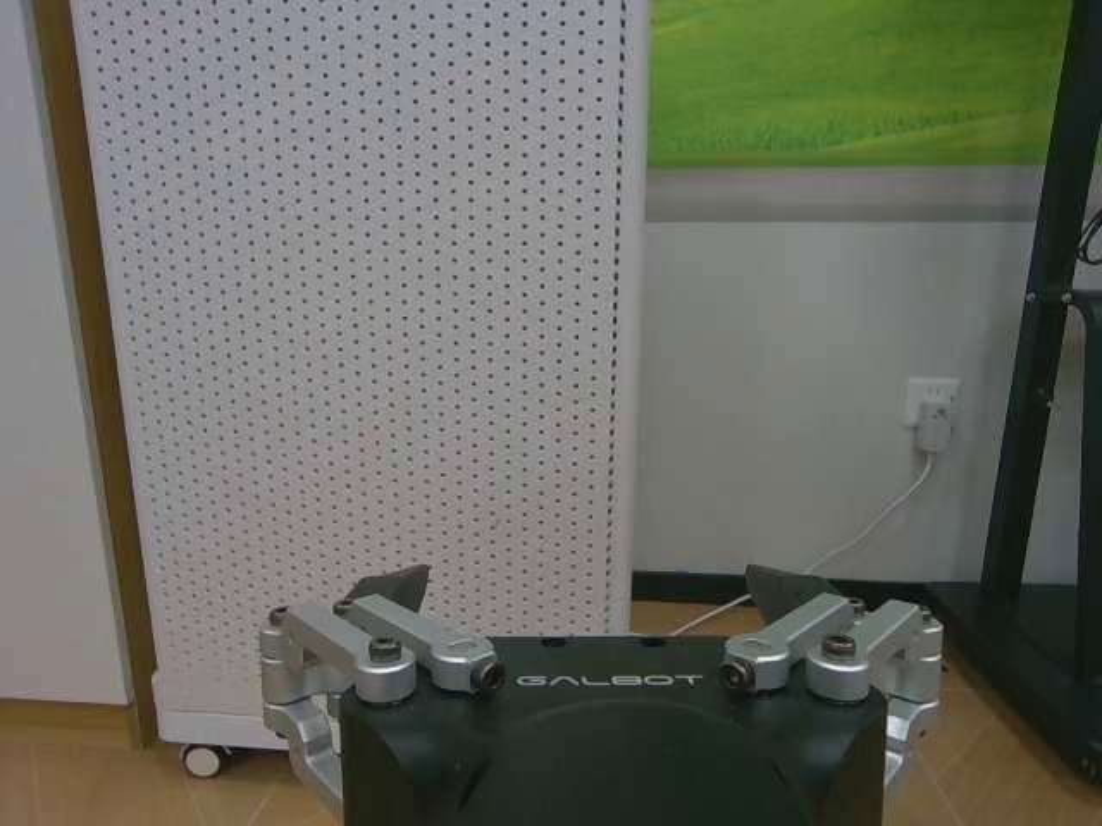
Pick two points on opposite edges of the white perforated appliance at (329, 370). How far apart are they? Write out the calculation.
True size ≈ 53.9 cm
Edge pixels: (119, 370), (632, 370)
Apparent size = 632 − 119 = 513 px
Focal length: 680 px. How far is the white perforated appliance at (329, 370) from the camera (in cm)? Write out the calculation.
Depth = focal length × true size / apparent size = 680 × 53.9 / 513 = 71.4 cm
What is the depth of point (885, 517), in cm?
120.1
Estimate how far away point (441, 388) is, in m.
0.684
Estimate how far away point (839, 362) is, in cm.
115.0
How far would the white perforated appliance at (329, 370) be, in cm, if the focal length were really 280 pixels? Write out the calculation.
Depth = focal length × true size / apparent size = 280 × 53.9 / 513 = 29.4 cm
